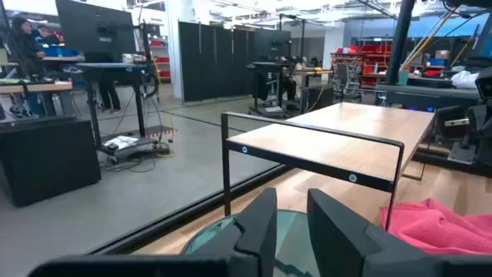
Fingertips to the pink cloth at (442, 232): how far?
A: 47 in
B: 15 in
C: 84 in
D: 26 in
B: 15 in
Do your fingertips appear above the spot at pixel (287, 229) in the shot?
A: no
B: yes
B: yes
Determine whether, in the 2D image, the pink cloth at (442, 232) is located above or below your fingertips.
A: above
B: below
B: below
